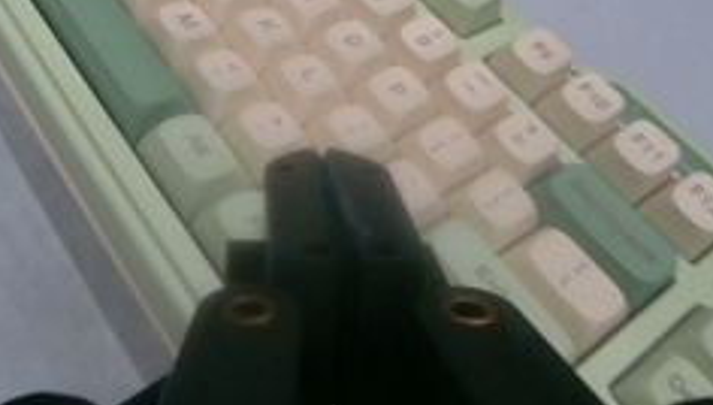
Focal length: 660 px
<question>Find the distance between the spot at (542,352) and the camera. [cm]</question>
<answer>6.8 centimeters</answer>
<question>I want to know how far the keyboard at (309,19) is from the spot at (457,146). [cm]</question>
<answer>5.3 centimeters</answer>
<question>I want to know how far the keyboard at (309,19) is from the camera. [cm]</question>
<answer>17.7 centimeters</answer>
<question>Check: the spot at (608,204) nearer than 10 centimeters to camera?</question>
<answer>no</answer>
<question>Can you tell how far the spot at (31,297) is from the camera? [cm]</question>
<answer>13.8 centimeters</answer>
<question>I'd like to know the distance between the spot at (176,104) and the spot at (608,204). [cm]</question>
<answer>10.6 centimeters</answer>
